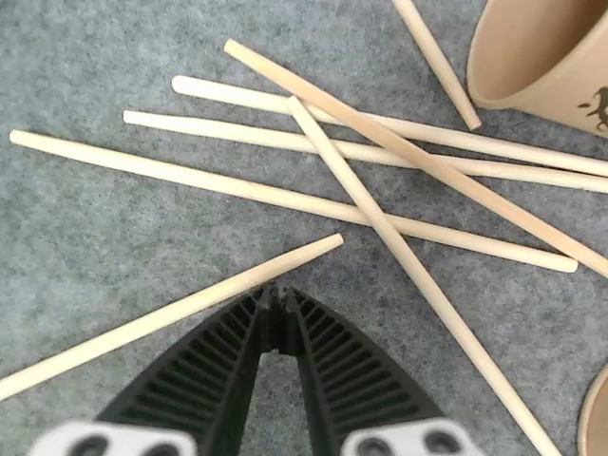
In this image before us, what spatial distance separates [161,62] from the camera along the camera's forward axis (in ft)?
0.504

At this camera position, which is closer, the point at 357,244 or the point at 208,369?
the point at 208,369

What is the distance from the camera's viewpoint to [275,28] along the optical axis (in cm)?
15.9

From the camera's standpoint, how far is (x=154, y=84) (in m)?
0.152

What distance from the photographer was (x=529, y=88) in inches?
4.71

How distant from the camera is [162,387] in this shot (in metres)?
0.088

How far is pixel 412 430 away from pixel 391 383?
0.051ft

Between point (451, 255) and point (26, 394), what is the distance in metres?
0.148

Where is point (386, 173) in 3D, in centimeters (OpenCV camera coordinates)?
(3.2, -1.8, 15.7)

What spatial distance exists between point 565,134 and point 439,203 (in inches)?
2.30

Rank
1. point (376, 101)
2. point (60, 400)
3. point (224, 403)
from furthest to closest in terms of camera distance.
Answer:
point (376, 101) → point (60, 400) → point (224, 403)

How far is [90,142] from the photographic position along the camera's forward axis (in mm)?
147

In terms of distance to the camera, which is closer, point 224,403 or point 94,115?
point 224,403

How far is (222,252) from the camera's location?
5.79 inches

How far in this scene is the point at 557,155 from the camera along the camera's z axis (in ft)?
0.529

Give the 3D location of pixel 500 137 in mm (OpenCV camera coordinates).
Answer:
(76, -32, 164)

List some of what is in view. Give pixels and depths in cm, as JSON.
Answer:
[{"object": "chopstick", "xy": [172, 318], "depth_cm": 13.9}]

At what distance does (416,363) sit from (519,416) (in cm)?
3.8
